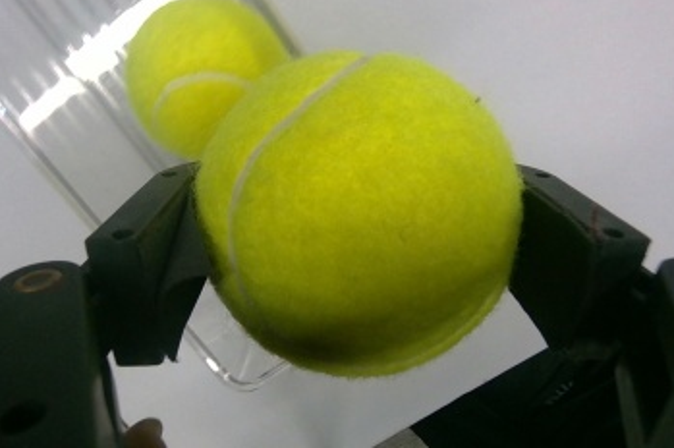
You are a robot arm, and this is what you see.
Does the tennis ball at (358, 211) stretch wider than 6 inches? no
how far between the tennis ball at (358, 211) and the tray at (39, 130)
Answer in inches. 8.3
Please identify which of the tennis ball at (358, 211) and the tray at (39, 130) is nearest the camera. tennis ball
